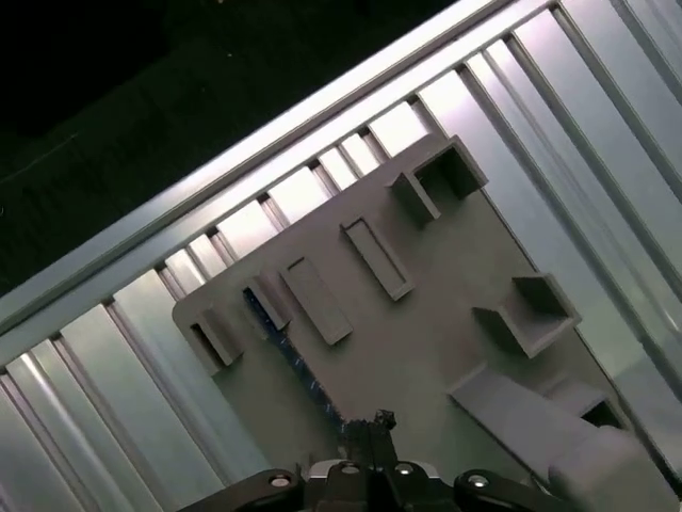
**Question:** camera to pixel (98, 332) distance pls
**Answer:** approximately 265 millimetres

**Question:** Can you tell how far pixel (194, 104) is from the camera?
**Answer:** approximately 1066 millimetres

**Question:** Along the viewing direction, how far away is pixel (334, 368)?
**Answer:** approximately 265 millimetres

**Question:** Give me the depth of pixel (180, 150).
**Answer:** approximately 1060 millimetres

**Question:** Tell me the distance between the camera and pixel (125, 98).
**Answer:** approximately 1061 millimetres

**Question:** What's the depth of pixel (261, 72) in this frame?
**Answer:** approximately 1077 millimetres

**Question:** Tell me the distance from the viewpoint to pixel (38, 152).
**Answer:** approximately 1047 millimetres

